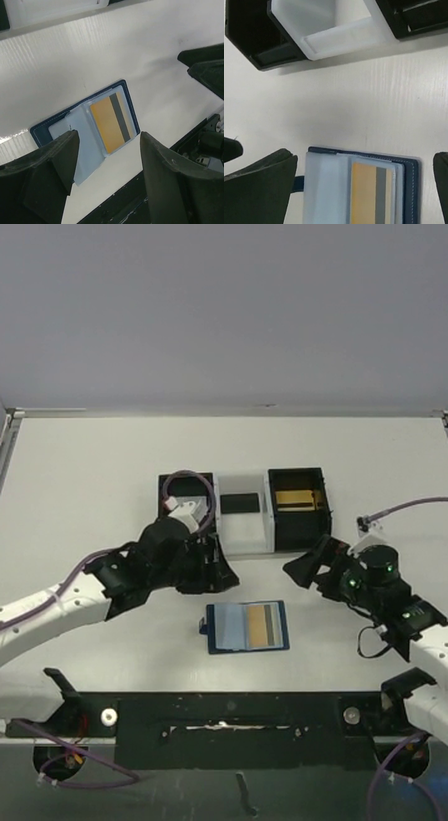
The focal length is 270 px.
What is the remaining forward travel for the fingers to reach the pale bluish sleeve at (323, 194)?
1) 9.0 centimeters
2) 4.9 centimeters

2

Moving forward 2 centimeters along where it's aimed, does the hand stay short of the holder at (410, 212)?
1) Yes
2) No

2

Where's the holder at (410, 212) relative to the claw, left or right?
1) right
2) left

1

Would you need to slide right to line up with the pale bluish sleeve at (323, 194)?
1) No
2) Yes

1

